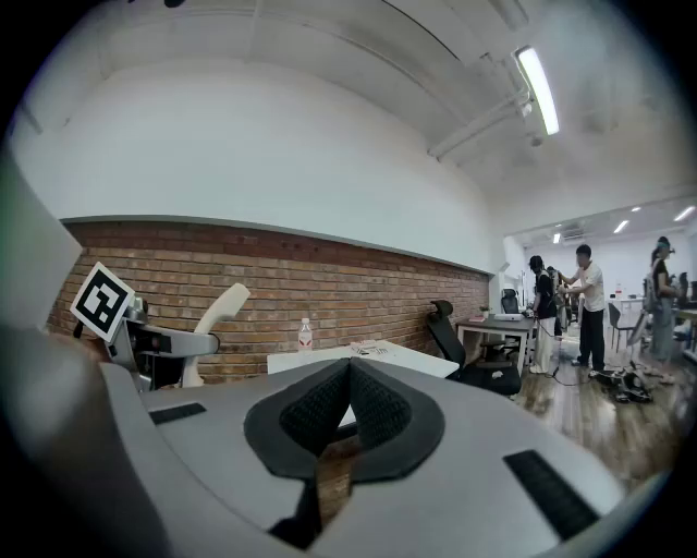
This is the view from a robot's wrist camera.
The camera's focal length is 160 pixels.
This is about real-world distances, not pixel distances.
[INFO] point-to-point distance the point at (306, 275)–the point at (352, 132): 119 cm
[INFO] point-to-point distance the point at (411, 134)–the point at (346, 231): 167 cm
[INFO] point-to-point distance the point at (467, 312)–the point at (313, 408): 249 cm
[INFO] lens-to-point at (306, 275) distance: 97 cm
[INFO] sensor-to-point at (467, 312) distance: 192 cm
